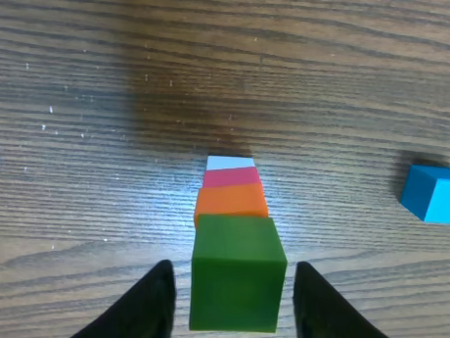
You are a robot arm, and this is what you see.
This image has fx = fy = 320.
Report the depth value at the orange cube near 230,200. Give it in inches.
I'd estimate 5 inches.
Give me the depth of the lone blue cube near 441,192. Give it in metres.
Maybe 0.17 metres.
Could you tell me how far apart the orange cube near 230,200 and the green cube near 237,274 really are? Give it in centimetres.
It's about 4 centimetres.
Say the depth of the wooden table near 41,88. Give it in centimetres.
I'd say 17 centimetres.
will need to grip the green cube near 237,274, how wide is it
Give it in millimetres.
The green cube near 237,274: about 24 millimetres.
